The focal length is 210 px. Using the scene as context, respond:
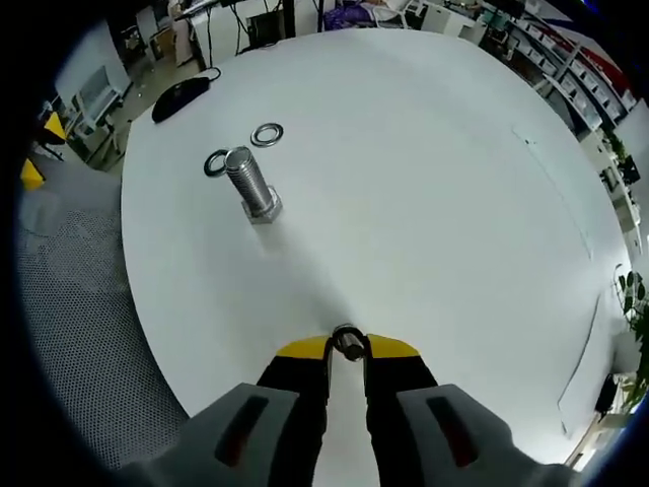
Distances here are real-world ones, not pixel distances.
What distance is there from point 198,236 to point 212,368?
0.372ft

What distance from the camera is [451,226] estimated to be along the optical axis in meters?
0.175

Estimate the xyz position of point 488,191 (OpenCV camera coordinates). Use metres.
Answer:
(0.165, -0.058, 0.192)

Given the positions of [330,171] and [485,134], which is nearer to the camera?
[330,171]

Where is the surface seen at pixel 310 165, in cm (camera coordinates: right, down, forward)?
(-2.6, -7.1, 18.6)

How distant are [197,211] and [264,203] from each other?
0.079 metres

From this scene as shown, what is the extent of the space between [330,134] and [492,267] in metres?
0.207

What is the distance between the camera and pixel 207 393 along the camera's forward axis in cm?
12.0

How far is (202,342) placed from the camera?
0.134 m

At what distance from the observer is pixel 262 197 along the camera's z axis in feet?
0.473

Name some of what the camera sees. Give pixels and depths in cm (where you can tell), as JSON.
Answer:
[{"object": "white table", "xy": [426, 162], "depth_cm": 19.5}, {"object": "threaded stud", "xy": [250, 183], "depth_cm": 12.4}, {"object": "black mouse", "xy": [181, 98]}]

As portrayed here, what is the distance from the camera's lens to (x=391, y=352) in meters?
0.084

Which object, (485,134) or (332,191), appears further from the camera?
(485,134)

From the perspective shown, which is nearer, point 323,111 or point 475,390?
point 475,390

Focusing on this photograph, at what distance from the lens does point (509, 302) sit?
6.09 inches

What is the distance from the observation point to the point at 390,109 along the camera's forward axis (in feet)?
0.722

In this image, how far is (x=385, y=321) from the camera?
0.148 metres

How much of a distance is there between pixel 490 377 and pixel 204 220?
0.301 meters
